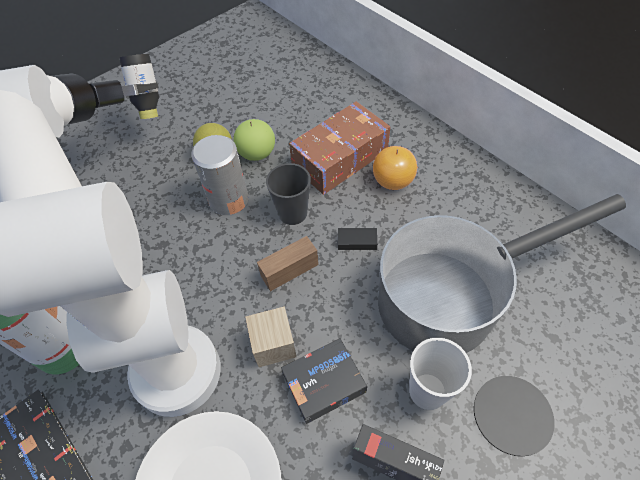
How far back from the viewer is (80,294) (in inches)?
14.21

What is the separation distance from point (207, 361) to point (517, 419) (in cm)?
39.6

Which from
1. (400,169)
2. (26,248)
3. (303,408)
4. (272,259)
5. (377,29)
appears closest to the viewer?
(26,248)

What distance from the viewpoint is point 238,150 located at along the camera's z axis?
32.67 inches

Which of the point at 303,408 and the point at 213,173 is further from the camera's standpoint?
the point at 213,173

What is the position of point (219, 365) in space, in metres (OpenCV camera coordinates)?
(-0.134, 0.167, 0.649)

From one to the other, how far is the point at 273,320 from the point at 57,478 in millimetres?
313

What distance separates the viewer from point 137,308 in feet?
1.47

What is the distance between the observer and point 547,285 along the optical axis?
2.323ft

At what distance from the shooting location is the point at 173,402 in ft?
1.97

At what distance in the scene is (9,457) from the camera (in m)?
0.59

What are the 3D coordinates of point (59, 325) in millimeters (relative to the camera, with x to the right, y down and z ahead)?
(-324, 106, 607)

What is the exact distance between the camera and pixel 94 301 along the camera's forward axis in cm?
39.6

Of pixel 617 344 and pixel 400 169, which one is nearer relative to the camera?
pixel 617 344

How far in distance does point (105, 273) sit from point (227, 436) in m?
0.33

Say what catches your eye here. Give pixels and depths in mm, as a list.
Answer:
- cup (289, 185): 775 mm

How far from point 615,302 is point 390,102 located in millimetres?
511

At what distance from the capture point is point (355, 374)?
61.8 cm
